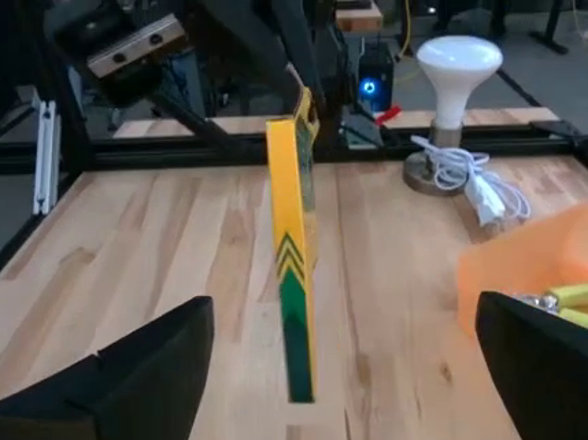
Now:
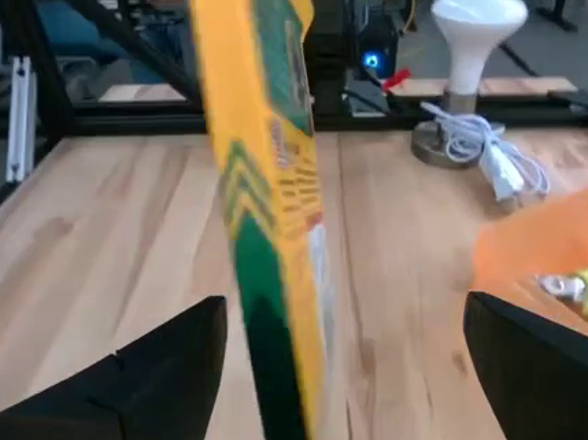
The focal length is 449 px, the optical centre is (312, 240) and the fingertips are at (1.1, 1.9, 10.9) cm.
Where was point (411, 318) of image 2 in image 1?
[403, 335]
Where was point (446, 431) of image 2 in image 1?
[433, 432]
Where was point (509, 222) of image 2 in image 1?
[489, 246]
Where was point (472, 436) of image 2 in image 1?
[458, 436]
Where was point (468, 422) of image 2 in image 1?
[453, 424]
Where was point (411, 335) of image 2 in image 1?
[402, 350]
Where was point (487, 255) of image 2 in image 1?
[468, 277]
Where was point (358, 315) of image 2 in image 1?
[355, 334]
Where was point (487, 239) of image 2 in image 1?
[468, 261]
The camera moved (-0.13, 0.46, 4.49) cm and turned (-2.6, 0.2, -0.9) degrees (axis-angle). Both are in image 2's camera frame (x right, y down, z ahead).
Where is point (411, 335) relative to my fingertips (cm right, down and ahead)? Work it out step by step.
In image 1: (402, 350)
Lens distortion: small, but the shift is too small to rely on once the turn is undone
Depth ~ 34.0 cm
Right of the camera = (x - centre x) * depth / focal length = (411 - 312) * 34.0 / 449 = 7.5 cm
Down from the camera = (y - centre y) * depth / focal length = (335 - 240) * 34.0 / 449 = 7.2 cm
From the fingertips = (right, down, depth) - fingertips = (7.5, 7.2, 34.0) - (1.1, 1.9, 10.9) = (6.4, 5.3, 23.1) cm
Is that point where the fingertips would close? no
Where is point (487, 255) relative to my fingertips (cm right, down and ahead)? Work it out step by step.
In image 1: (468, 277)
Lens distortion: small
With the camera's turn undone = (468, 277) rotated by (2.6, -0.2, 0.9) degrees = (465, 259)
Disparity in x = 465 - 487 = -22 px
Pixels from centre = 465 - 312 = 153 px
Depth = (focal length * move right - pixels from centre * move ahead) / disparity = (449 * (-0.13) - 153 * 4.49) / (-22) = (-58.37 - 686.97) / (-22) = -745.34 / (-22) = 33.9 cm
Right of the camera = (x - centre x) * depth / focal length = (487 - 312) * 33.9 / 449 = 13.2 cm
Down from the camera = (y - centre y) * depth / focal length = (255 - 240) * 33.9 / 449 = 1.1 cm
From the fingertips = (right, down, depth) - fingertips = (13.2, 1.1, 33.9) - (1.1, 1.9, 10.9) = (12.1, -0.8, 23.0) cm
Is that point where the fingertips would close? no
